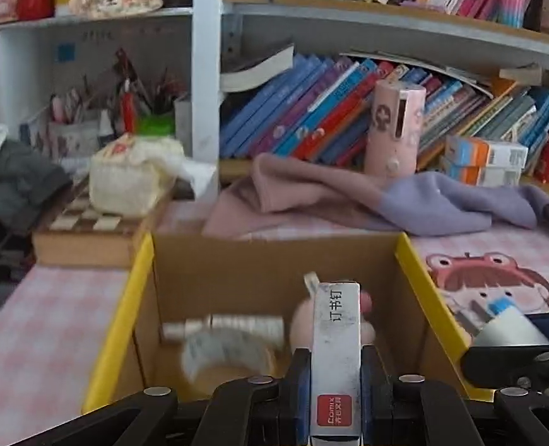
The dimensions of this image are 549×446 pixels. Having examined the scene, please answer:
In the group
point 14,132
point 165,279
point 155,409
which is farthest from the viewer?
point 14,132

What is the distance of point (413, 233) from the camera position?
68.5 centimetres

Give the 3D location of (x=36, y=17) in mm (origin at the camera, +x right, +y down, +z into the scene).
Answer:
(-432, -360, 702)

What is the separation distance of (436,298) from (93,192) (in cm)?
45.3

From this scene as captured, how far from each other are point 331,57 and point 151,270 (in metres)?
0.524

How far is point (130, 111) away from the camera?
73.8 cm

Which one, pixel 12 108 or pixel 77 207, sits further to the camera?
pixel 12 108

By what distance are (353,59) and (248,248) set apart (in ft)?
1.605

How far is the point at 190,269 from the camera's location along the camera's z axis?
0.434 metres

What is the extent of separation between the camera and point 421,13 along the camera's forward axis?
0.657 m

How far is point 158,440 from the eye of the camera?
7.9 cm

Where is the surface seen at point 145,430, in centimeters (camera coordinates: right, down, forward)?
(-2.5, 3.7, 7.8)

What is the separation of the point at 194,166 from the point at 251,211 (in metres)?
0.108

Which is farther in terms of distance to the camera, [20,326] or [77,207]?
[77,207]

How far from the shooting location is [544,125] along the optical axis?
78.4 centimetres

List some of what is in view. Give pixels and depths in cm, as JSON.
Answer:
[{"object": "pink checked cloth", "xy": [41, 314], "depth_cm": 49.0}, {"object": "purple cloth", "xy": [401, 200], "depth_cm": 65.8}, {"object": "yellow cardboard box", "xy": [122, 315], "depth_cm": 31.6}, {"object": "small staple box", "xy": [336, 339], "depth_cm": 13.5}]

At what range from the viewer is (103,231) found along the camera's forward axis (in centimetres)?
57.0

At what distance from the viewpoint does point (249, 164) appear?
80.6 cm
